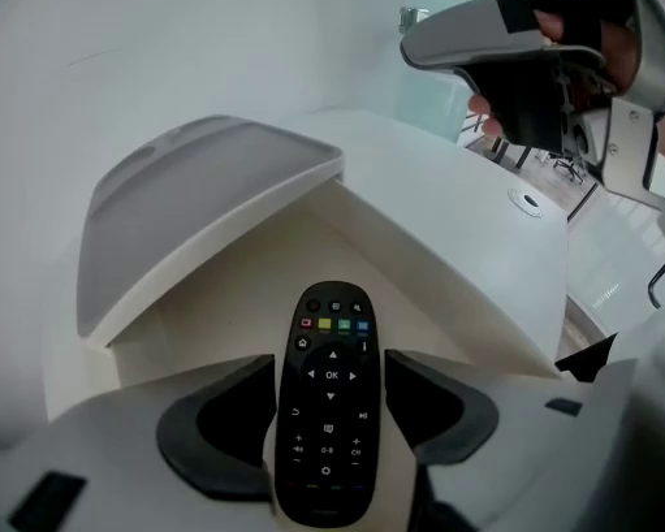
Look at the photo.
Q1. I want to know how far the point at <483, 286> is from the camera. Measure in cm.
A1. In camera coordinates, the point at <483, 286> has a depth of 14.9 cm.

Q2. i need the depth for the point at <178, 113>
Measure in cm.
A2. From the viewpoint of this photo, the point at <178, 113> is 23.8 cm away.

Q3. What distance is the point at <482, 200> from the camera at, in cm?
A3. In camera coordinates, the point at <482, 200> has a depth of 22.1 cm.

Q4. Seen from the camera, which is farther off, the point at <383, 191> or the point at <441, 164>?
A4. Of the two, the point at <383, 191> and the point at <441, 164>, the farther is the point at <441, 164>.

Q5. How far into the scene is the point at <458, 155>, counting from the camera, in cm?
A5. The distance from the camera to the point at <458, 155> is 29.8 cm.

